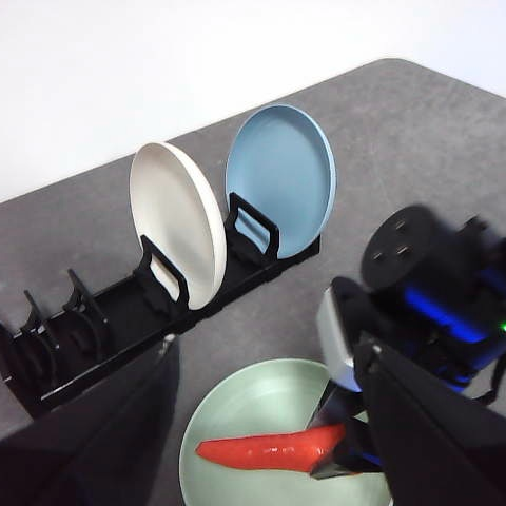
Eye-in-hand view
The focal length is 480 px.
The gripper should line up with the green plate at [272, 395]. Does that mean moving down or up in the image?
Down

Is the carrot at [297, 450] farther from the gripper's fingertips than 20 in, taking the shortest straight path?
No

